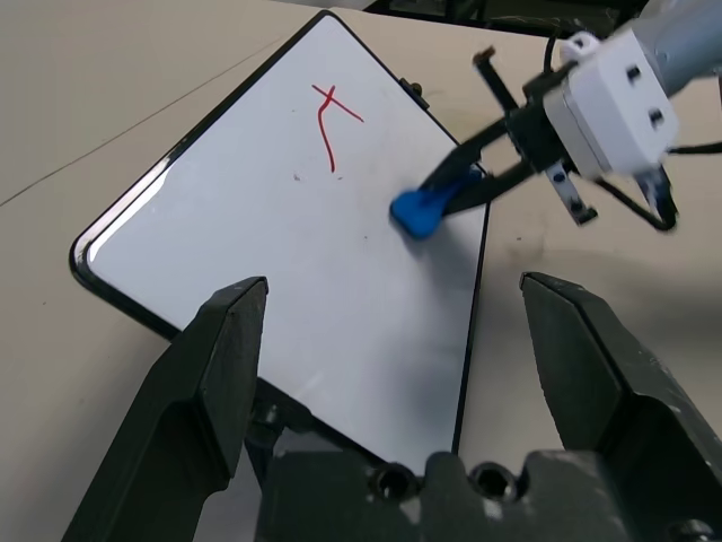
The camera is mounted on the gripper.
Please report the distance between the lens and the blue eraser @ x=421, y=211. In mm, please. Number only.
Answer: 291
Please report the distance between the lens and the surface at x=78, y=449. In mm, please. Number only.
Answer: 227
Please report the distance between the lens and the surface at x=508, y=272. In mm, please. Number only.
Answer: 327
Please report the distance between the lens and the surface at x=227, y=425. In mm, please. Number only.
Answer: 87
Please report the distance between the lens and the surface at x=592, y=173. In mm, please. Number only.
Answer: 197
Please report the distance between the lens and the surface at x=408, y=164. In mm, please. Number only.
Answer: 317
